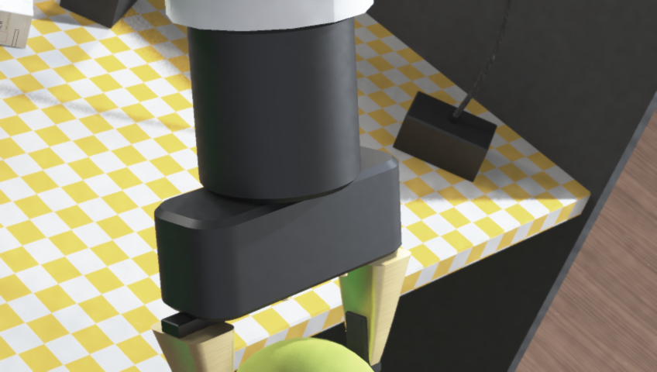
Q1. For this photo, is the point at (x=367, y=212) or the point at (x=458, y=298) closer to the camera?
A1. point at (x=367, y=212)

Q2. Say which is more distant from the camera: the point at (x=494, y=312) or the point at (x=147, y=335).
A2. point at (x=494, y=312)

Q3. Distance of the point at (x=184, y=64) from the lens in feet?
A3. 4.8

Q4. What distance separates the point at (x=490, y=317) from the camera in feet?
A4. 5.4

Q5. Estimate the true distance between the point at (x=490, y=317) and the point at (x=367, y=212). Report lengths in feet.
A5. 3.4

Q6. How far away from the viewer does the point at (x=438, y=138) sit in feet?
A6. 4.7

